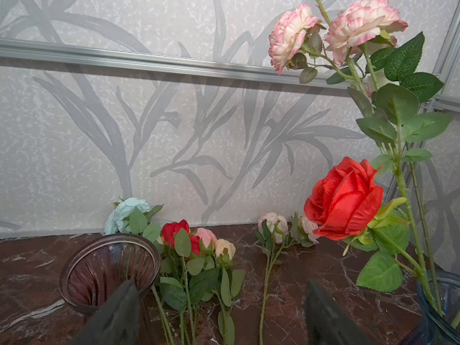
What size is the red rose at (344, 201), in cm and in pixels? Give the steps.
Physical size: about 7.0 cm
Endpoints: (319, 225), (376, 173)
Apparent size = sqrt((376 - 319)^2 + (225 - 173)^2) = 77 px
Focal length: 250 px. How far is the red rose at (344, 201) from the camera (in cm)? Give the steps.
Depth = focal length * physical size / apparent size = 250 * 7.0 / 77 = 22.7 cm
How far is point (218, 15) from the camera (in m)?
0.539
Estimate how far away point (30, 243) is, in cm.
56.2
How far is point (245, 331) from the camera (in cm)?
43.7
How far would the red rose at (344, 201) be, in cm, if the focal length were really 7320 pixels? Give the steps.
Depth = focal length * physical size / apparent size = 7320 * 7.0 / 77 = 665.5 cm
